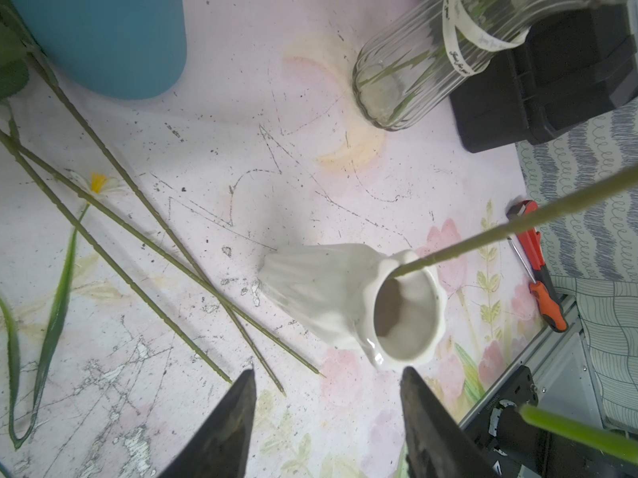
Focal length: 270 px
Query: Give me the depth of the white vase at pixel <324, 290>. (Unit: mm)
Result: 138 mm
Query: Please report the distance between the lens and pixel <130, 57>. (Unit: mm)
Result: 180 mm
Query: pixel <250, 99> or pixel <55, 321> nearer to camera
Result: pixel <55, 321>
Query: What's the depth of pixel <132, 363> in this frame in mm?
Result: 227 mm
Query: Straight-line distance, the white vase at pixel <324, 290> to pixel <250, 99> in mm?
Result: 218 mm
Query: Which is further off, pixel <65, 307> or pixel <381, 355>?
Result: pixel <65, 307>
